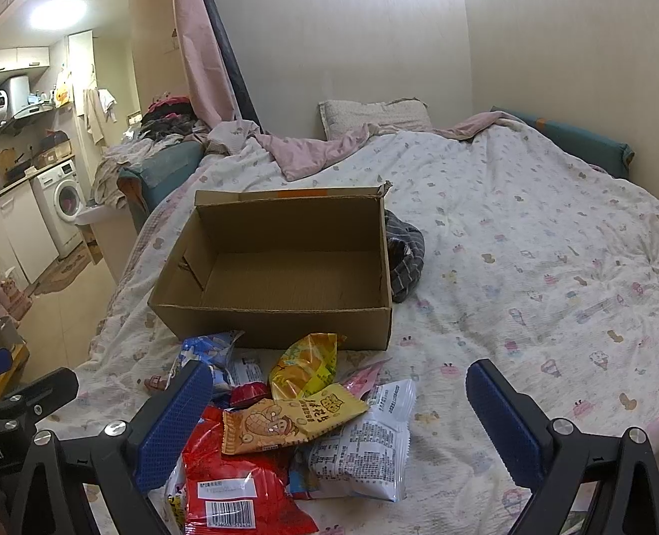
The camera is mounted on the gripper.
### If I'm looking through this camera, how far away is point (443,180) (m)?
0.765

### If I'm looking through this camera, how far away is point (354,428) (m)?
0.208

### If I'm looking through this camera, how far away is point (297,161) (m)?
0.994

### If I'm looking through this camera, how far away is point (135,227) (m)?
0.666

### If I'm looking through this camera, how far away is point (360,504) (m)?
0.188

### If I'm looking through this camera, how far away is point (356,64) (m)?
1.526

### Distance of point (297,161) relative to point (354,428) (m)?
0.929

